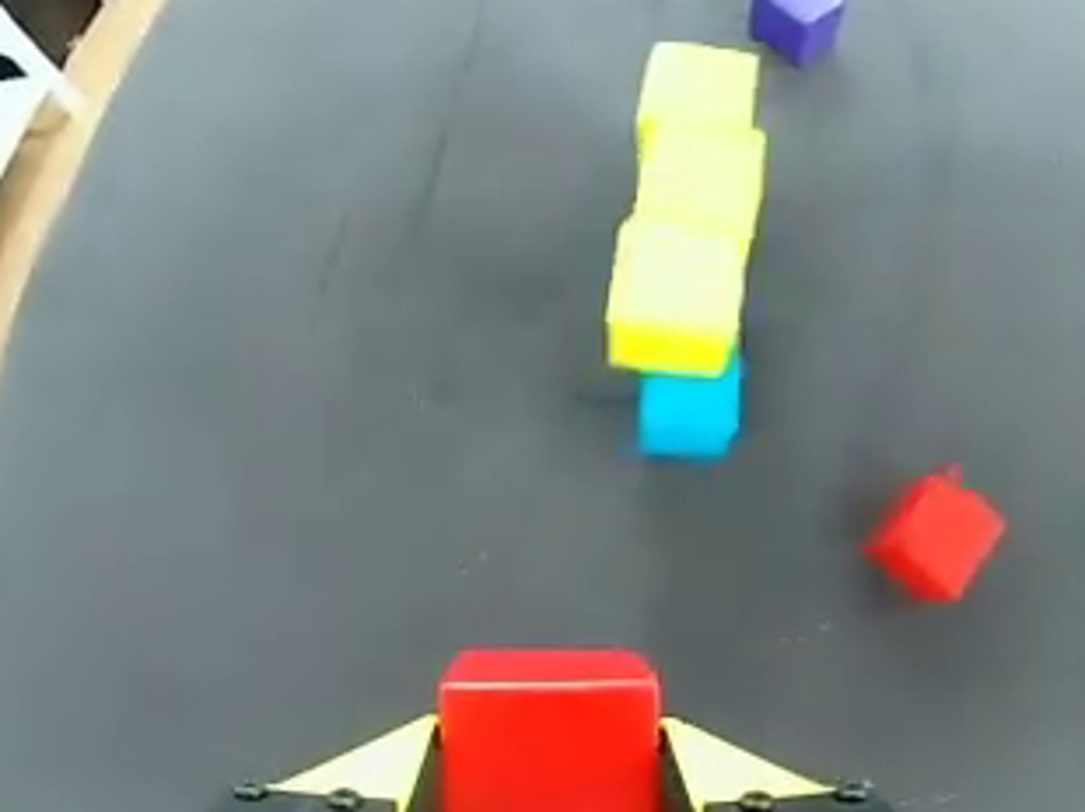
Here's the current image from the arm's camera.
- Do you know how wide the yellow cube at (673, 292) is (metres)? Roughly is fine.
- 0.03 m
